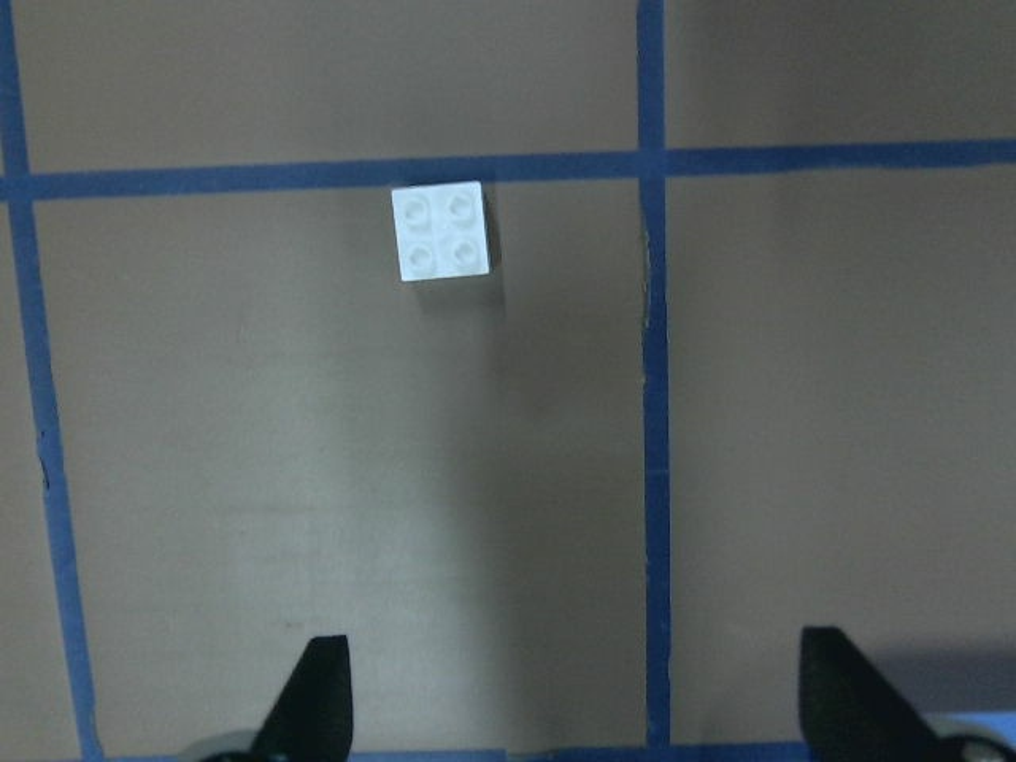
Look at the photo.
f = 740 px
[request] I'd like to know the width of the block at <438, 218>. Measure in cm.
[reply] Just about 3.2 centimeters.
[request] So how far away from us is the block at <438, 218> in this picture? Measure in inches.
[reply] Somewhere near 10.2 inches.
